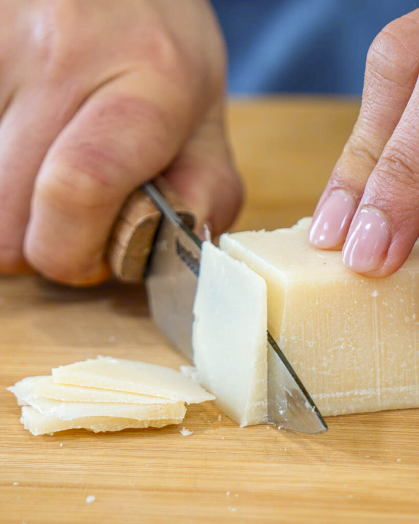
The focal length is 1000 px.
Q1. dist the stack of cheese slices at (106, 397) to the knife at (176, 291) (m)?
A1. About 0.056 metres.

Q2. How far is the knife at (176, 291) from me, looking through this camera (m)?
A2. About 0.294 metres.

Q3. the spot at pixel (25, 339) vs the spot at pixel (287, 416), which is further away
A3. The spot at pixel (25, 339).

